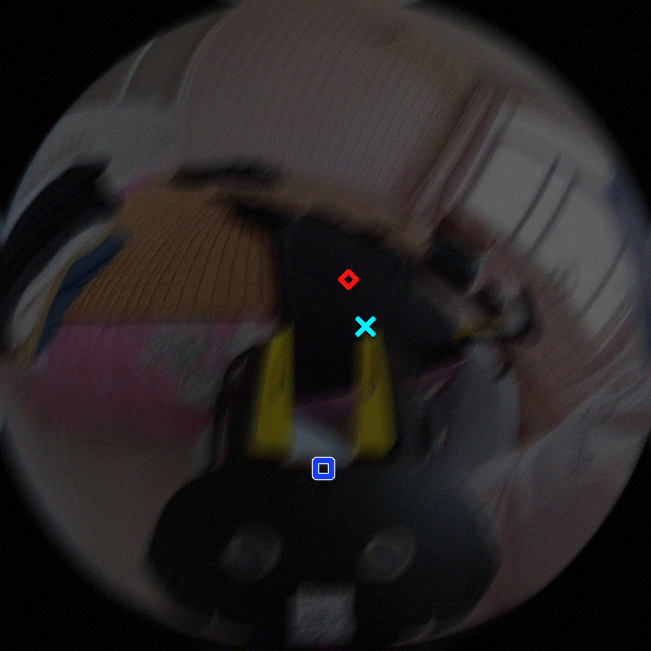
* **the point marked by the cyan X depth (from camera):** 32.4 cm
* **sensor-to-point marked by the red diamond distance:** 40.1 cm
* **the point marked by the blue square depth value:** 4.9 cm
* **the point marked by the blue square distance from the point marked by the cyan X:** 28.7 cm
